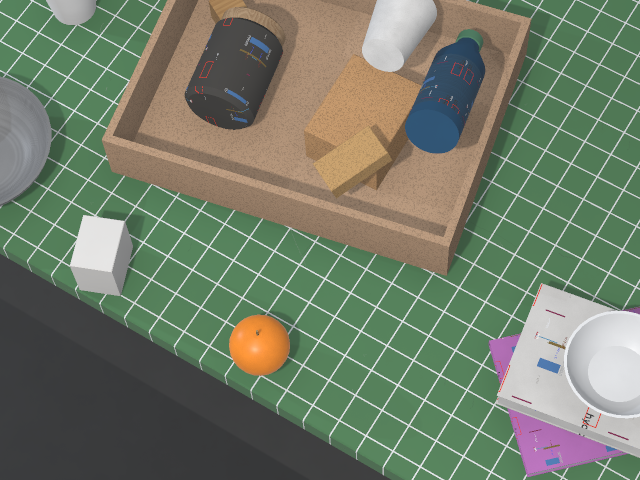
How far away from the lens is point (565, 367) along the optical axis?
66.59 inches

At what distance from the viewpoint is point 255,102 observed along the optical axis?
1.851 metres

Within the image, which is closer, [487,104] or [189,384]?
[487,104]

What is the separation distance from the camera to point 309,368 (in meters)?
1.775

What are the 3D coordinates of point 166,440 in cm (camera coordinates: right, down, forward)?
(-24.4, 31.9, 263.1)

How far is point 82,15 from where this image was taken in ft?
6.418

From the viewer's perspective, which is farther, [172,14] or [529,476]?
[172,14]

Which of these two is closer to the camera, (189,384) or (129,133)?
(129,133)

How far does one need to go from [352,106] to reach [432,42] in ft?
0.538

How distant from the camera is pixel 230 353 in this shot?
175.0cm

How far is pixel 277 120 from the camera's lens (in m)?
1.903

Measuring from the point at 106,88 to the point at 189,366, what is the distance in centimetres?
84.3

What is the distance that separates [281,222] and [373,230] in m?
0.121

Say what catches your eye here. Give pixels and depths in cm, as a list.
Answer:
- bottle (447, 95): 176.8 cm
- box (101, 255): 176.8 cm

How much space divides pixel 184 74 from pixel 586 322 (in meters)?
0.561

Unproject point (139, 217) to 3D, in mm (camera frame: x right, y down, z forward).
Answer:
(-203, -25, 1860)

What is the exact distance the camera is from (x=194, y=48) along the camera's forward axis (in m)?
1.949

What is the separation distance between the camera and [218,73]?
1.835 meters
